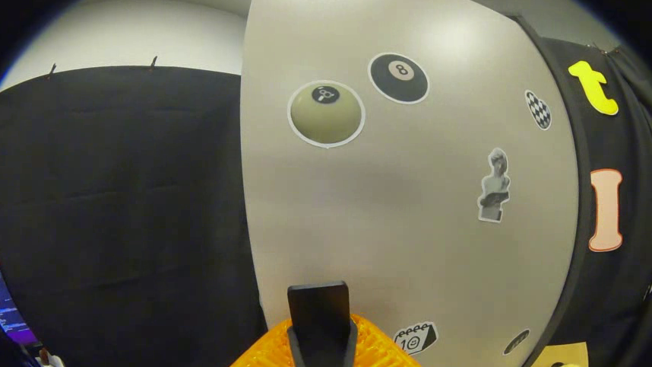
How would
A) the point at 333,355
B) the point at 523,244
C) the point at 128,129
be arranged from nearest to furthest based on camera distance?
the point at 333,355 → the point at 523,244 → the point at 128,129

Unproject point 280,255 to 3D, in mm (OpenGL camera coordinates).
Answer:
(-26, -45, -127)

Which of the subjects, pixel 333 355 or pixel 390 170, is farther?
pixel 390 170

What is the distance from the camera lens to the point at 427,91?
5.96 inches

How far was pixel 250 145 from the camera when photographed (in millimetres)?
131

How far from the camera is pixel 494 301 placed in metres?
0.144

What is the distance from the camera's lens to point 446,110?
153 millimetres

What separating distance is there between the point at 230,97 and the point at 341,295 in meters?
0.439

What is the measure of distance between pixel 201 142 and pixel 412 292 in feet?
1.250

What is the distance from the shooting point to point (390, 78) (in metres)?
0.147

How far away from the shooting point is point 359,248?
0.441ft

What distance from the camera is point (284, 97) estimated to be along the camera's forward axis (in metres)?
0.138

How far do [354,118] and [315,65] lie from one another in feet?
0.164

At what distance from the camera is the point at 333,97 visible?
5.61 inches

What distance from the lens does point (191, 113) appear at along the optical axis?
34.5cm

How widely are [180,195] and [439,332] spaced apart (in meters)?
0.375

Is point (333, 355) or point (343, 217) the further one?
point (343, 217)

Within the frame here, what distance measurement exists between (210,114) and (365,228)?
0.369m

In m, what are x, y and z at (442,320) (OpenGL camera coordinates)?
(0.088, -0.112, -0.137)

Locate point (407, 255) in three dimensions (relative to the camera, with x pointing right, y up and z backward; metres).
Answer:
(0.051, -0.050, -0.139)

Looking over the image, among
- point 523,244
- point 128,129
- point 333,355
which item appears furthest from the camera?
point 128,129

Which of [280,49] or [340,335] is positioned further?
[280,49]

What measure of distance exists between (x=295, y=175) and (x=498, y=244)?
0.536 ft
